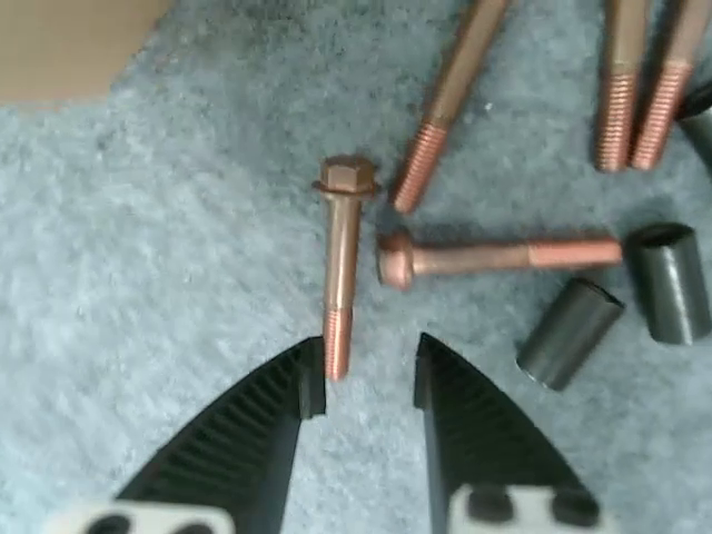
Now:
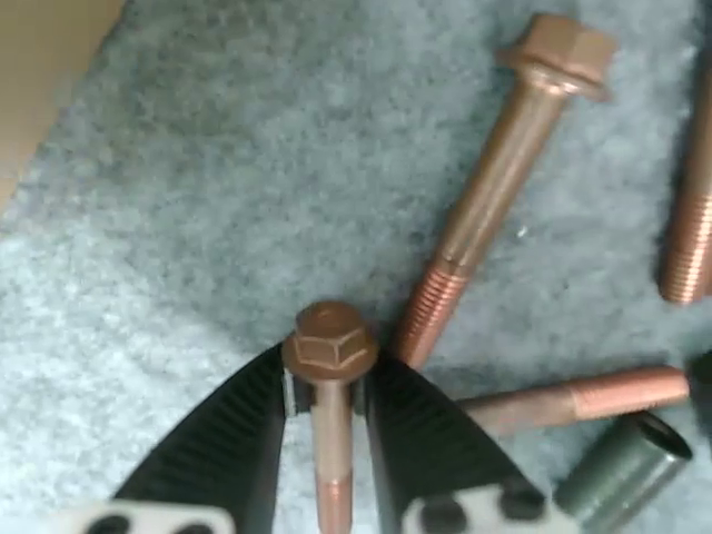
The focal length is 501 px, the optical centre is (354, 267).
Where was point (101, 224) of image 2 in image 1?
[190, 81]
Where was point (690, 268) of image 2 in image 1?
[613, 138]
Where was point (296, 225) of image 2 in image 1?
[325, 91]
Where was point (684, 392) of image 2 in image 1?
[618, 257]
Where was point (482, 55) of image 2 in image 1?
out of view
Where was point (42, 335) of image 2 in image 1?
[134, 168]
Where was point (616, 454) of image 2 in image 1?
[563, 303]
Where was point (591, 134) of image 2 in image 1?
[536, 35]
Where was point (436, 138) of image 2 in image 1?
[427, 31]
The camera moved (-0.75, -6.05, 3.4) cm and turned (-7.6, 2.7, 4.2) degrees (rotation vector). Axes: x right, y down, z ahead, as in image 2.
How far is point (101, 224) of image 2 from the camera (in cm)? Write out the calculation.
Match in image 1: (190, 81)
Lens distortion: small
Corrected for the turn = (190, 81) rotated by (7.6, -2.7, -4.2) degrees = (136, 12)
Shift in y = 12 − 224 = -212 px
Pixels from centre = 12 − 267 = -255 px
Depth = (focal length × move down − pixels from centre × move ahead) ÷ shift = (501 × (-6.05) − (-255) × 3.4) ÷ (-212) = (-3031.05 − (-867)) ÷ (-212) = -2164.05 ÷ (-212) = 10.2 cm
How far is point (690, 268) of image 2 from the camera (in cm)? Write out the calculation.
Match in image 1: (613, 138)
Lens distortion: small
Corrected for the turn = (613, 138) rotated by (7.6, -2.7, -4.2) degrees = (582, 50)
Shift in y = 50 − 268 = -218 px
Pixels from centre = 50 − 267 = -217 px
Depth = (focal length × move down − pixels from centre × move ahead) ÷ shift = (501 × (-6.05) − (-217) × 3.4) ÷ (-218) = (-3031.05 − (-737.8)) ÷ (-218) = -2293.25 ÷ (-218) = 10.5 cm
